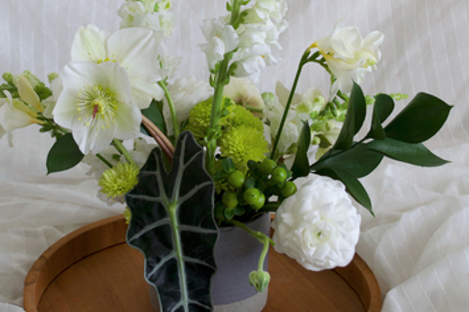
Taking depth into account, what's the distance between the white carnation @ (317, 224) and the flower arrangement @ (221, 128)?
Roughly 13.4 centimeters.
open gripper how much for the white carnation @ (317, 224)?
I'd estimate 7.3 centimeters.
